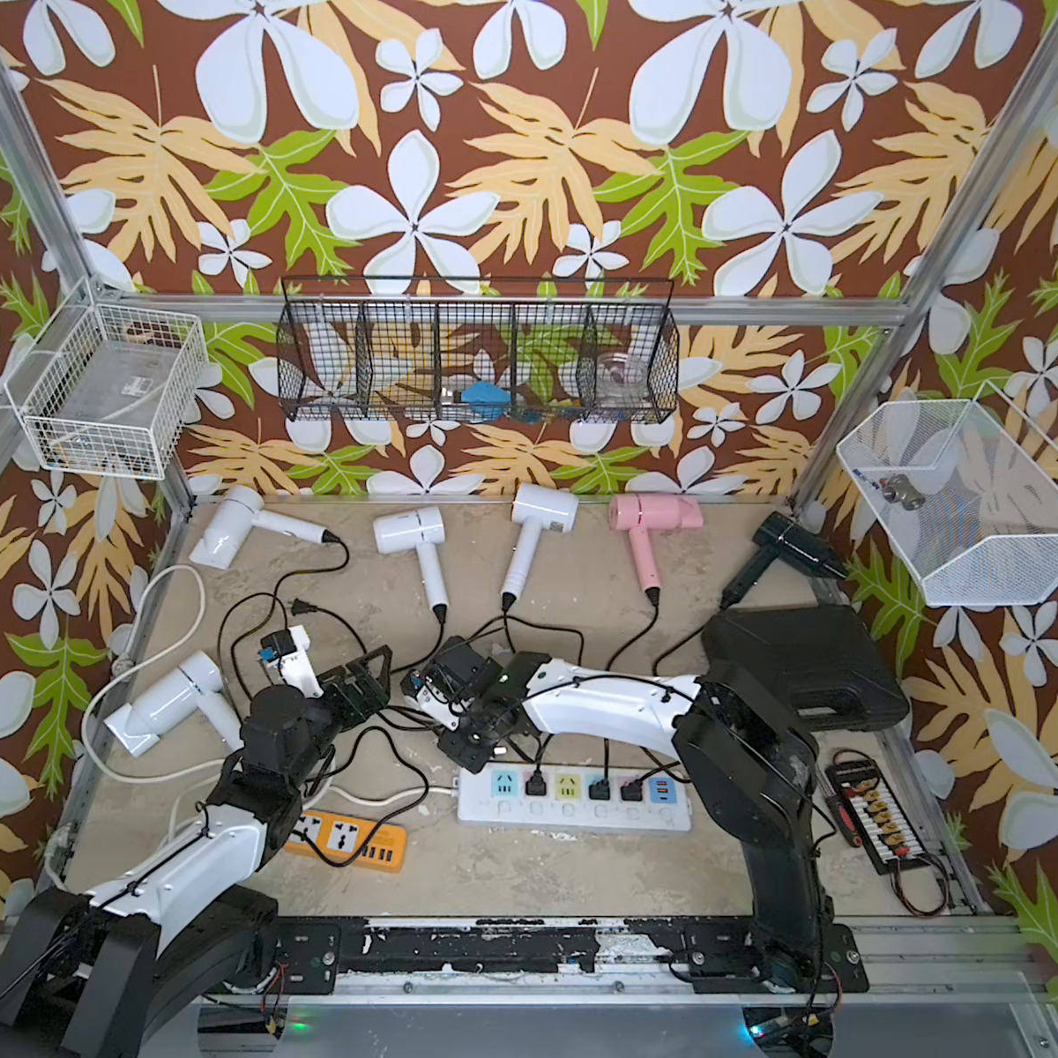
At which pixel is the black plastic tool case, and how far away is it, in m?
(839, 679), 0.919 m
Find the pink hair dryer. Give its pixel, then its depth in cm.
(637, 514), 113.6 cm
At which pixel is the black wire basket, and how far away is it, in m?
(364, 350), 0.983 m
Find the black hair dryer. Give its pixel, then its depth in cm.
(786, 538), 110.9 cm
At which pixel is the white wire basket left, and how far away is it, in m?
(112, 393), 0.865 m
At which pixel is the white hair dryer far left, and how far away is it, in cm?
(239, 510), 114.2 cm
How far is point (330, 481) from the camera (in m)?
1.246
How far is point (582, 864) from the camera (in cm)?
82.9
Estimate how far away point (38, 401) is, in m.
0.786
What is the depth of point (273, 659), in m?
0.756
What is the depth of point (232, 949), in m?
0.619
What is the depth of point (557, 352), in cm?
98.8
